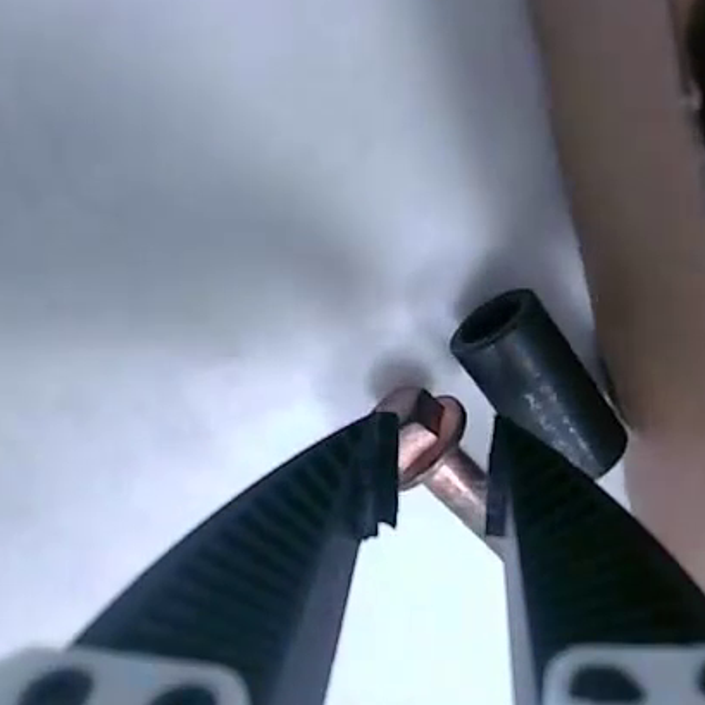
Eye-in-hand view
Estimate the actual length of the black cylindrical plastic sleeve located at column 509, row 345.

4.2 centimeters

